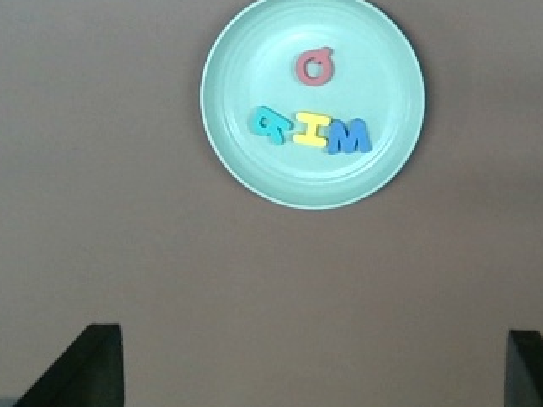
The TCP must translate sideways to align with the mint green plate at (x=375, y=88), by 3 cm right.
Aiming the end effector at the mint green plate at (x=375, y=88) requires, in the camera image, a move up.
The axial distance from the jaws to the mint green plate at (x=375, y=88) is 44 cm.
